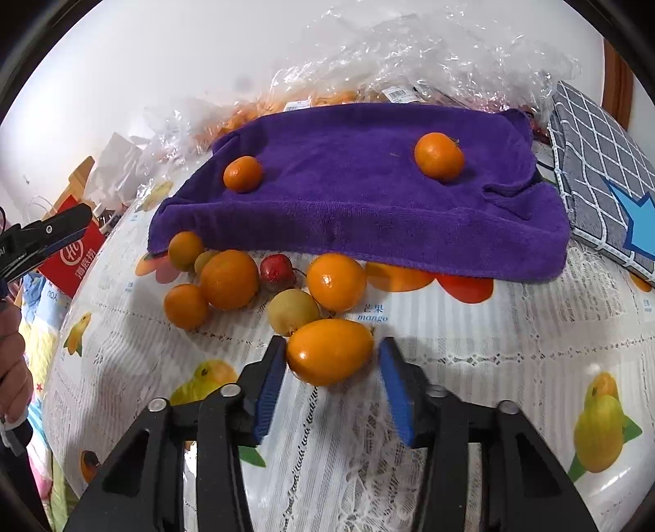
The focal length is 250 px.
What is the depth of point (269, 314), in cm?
13.5
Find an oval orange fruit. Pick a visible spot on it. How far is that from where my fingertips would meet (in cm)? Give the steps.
Where the fingertips would meet: at (334, 348), depth ~ 12.9 cm
Oval orange fruit: at (330, 352), depth ~ 10.3 cm
Ahead = object depth - fingertip depth = 10.3 - 12.9 = -2.6 cm
Right of the fingertips ~ -0.2 cm
Down from the fingertips ~ -0.6 cm
Distance = sqrt(ahead**2 + right**2 + down**2) = sqrt((-2.6)**2 + (-0.2)**2 + (-0.6)**2) = 2.7 cm
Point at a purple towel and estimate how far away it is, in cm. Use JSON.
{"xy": [369, 197], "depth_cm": 19.3}
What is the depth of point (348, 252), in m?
0.16
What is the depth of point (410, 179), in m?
0.19
